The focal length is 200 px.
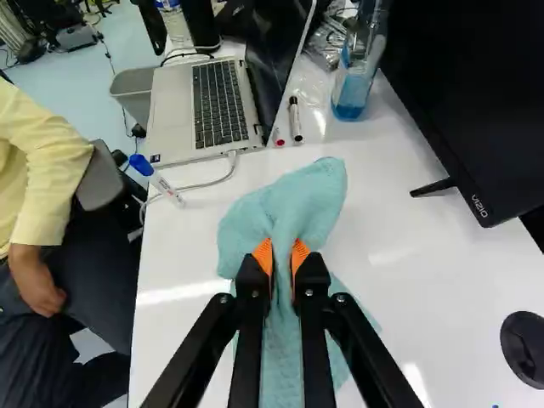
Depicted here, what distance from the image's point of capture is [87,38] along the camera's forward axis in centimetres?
204.0

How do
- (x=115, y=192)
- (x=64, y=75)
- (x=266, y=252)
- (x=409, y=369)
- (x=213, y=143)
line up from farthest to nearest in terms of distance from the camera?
1. (x=64, y=75)
2. (x=115, y=192)
3. (x=213, y=143)
4. (x=409, y=369)
5. (x=266, y=252)

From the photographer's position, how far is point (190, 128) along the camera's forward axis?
39.8cm

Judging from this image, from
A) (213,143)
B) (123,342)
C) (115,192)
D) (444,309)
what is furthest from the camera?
(123,342)

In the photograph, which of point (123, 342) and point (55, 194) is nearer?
point (55, 194)

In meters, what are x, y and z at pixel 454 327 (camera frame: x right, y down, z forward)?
(0.218, 0.145, 0.250)

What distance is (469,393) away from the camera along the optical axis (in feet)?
0.719

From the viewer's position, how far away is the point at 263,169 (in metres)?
0.365

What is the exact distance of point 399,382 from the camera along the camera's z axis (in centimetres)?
8.2

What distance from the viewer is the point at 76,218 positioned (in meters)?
0.473

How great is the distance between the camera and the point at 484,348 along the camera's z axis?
238 millimetres

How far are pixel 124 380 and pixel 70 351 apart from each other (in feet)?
0.585

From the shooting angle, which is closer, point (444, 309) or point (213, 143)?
point (444, 309)

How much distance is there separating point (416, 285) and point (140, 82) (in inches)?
65.89

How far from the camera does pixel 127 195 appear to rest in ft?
2.195

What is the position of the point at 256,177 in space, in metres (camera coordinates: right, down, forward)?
(-0.041, -0.061, 0.358)

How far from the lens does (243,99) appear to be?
1.421 ft

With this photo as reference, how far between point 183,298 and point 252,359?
0.220m

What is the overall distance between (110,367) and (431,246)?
0.880m

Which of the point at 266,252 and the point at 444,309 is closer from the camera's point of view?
the point at 266,252

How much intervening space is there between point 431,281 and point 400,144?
249 millimetres

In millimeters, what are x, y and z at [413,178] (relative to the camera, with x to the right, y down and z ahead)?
(232, -58, 351)

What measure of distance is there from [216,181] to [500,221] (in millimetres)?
402
